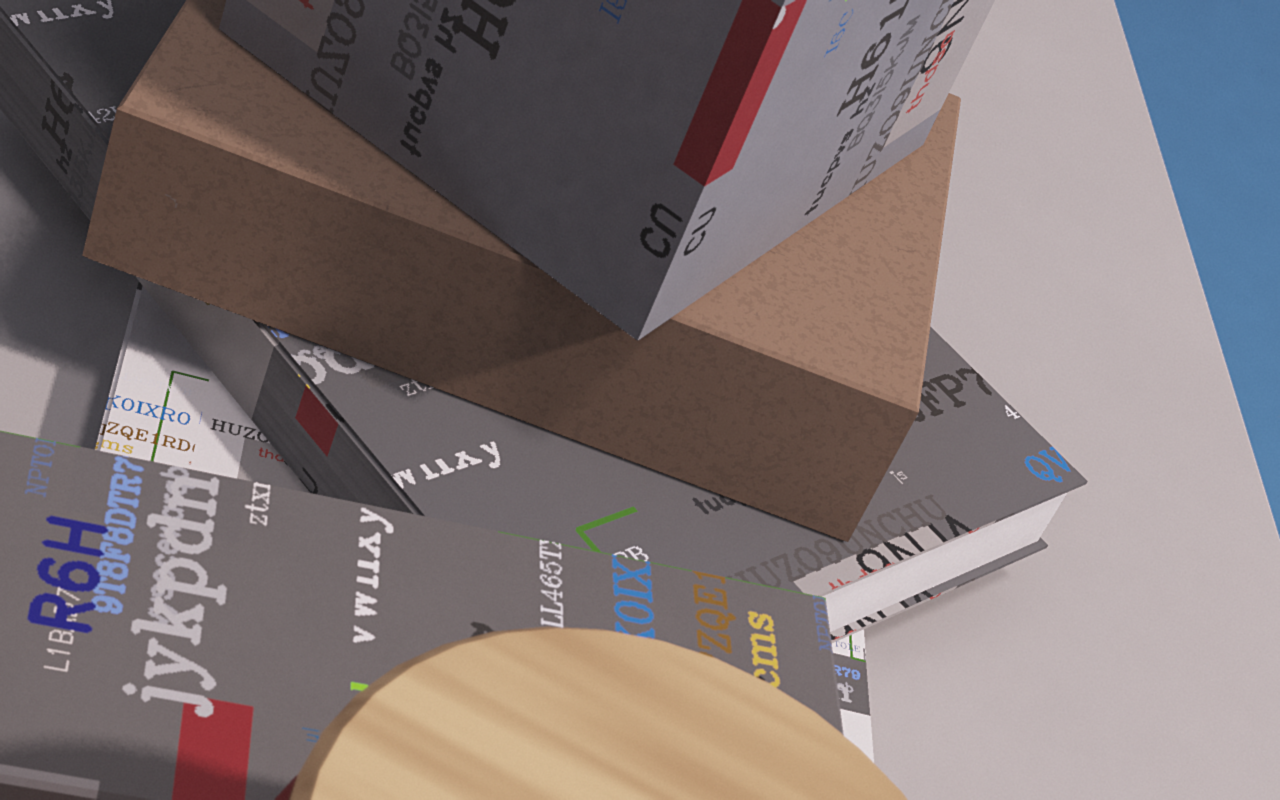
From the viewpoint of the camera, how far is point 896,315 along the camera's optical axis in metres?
0.486

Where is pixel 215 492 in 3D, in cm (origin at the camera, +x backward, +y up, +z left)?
(-36.8, -1.4, 6.2)

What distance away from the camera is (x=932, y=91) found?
20.19 inches

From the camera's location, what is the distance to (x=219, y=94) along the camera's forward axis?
467 millimetres

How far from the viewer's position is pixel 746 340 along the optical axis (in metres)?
0.465

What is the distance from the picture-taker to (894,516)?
501 millimetres

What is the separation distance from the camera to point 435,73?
454mm

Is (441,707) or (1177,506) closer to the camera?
(441,707)

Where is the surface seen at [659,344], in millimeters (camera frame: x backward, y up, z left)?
(-468, 10, -4)

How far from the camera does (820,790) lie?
0.285 metres

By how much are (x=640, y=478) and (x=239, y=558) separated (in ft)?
0.452

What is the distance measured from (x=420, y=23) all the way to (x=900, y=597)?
0.155 meters

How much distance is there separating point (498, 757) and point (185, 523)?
0.104m

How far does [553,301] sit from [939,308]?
0.588 feet

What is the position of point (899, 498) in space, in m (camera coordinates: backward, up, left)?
(-0.506, -0.020, -0.052)

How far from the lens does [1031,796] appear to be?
1.660 feet

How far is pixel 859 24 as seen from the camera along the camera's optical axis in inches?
17.53

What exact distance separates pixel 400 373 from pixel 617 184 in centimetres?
6.8

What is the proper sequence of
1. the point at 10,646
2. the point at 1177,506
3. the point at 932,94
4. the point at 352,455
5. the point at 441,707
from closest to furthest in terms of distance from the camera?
the point at 441,707 < the point at 10,646 < the point at 352,455 < the point at 932,94 < the point at 1177,506

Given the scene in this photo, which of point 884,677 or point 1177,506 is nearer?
point 884,677

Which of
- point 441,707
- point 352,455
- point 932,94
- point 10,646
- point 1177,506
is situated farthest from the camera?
point 1177,506

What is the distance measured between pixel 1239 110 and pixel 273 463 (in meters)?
1.697
